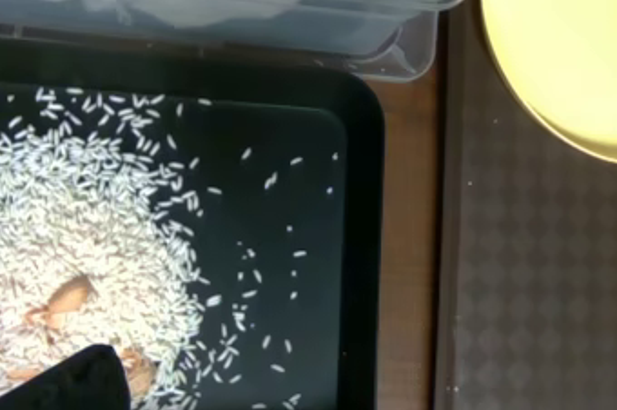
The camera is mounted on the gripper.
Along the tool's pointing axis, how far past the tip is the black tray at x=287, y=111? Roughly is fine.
Approximately 0.21 m.
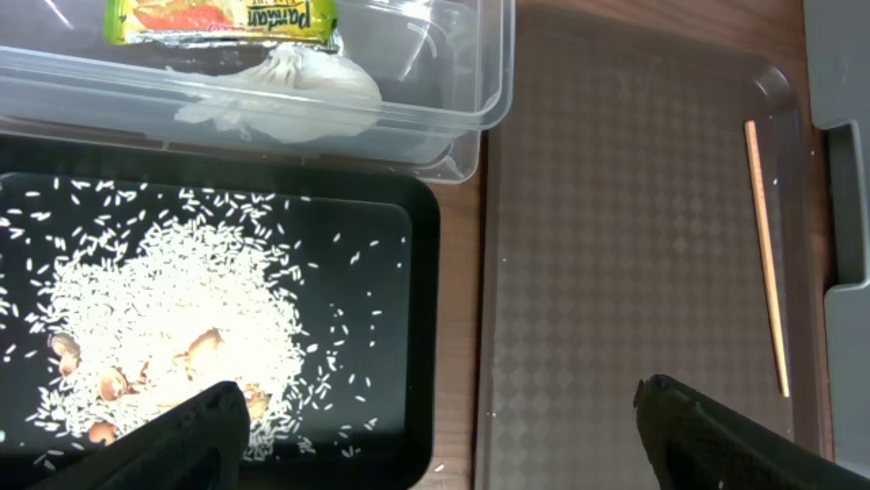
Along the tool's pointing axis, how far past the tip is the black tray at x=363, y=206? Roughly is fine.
Approximately 0.21 m.
